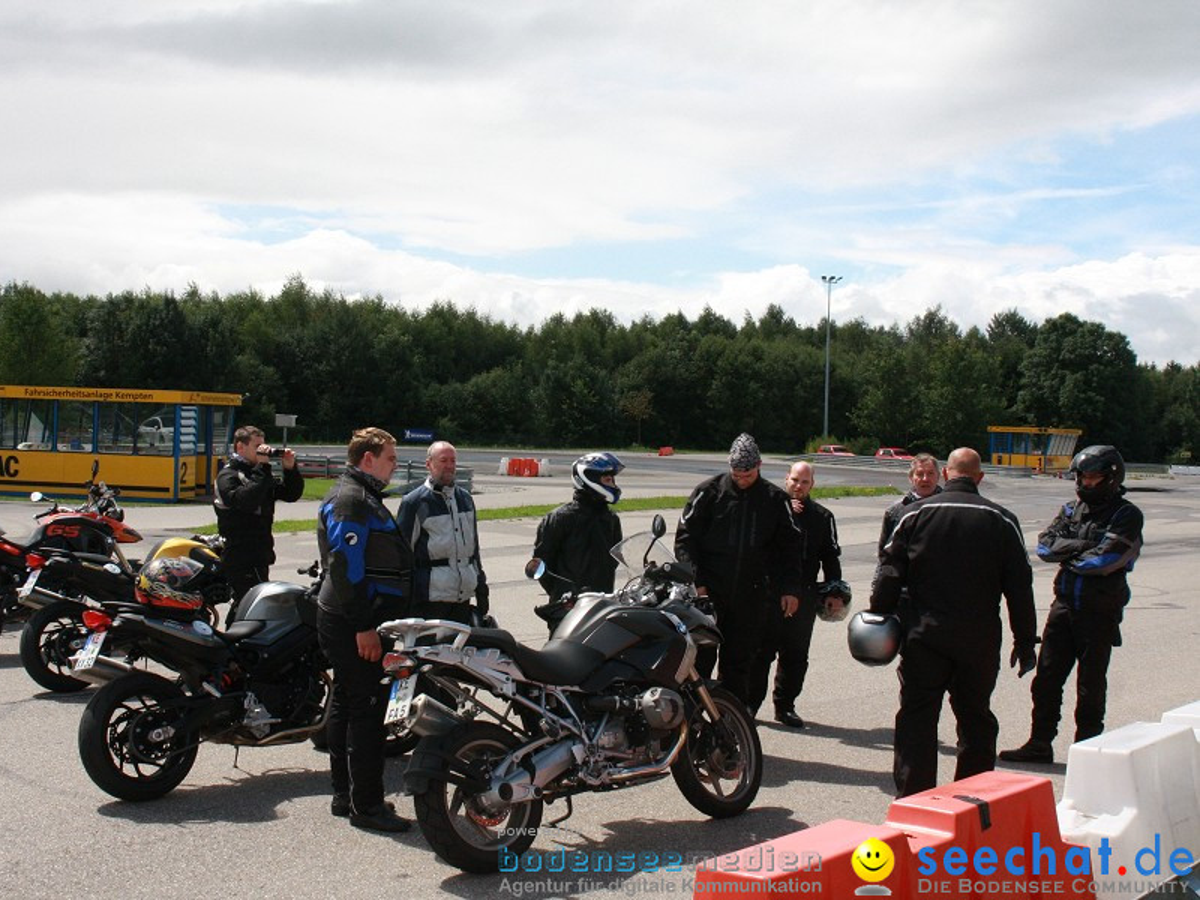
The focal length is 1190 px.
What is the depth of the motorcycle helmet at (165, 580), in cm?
643.4
